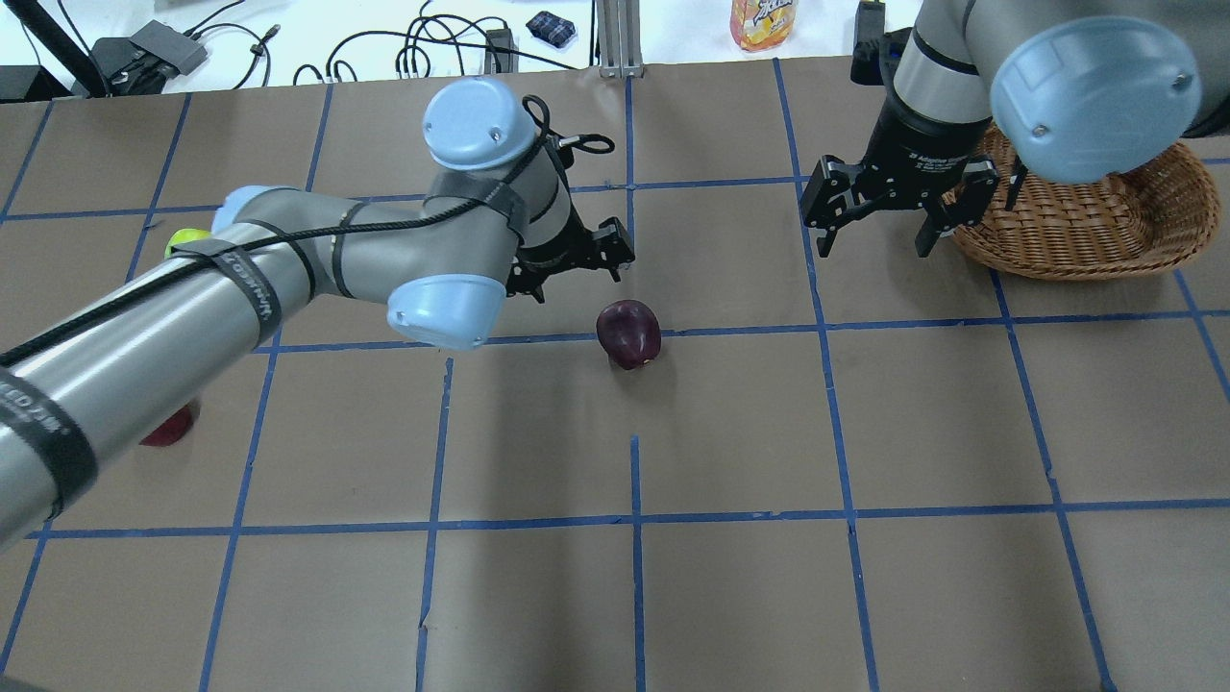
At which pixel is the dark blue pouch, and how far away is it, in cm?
(553, 30), 120.6 cm
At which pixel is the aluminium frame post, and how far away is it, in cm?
(618, 21), 97.3 cm
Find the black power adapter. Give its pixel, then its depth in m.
(502, 53), 1.172 m
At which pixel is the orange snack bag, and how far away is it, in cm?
(754, 24), 114.1 cm
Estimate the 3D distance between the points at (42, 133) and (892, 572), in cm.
142.2
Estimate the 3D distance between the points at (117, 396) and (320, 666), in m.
0.517
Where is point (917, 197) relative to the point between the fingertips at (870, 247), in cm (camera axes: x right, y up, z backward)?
0.6, 2.8, 8.5
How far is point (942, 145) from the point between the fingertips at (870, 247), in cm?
16.0
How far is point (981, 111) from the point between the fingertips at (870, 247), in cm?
18.8
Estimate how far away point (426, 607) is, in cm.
75.6
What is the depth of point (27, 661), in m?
0.756
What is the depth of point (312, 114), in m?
1.079
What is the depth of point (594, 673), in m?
0.720
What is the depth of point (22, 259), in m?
0.994
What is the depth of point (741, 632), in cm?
72.8
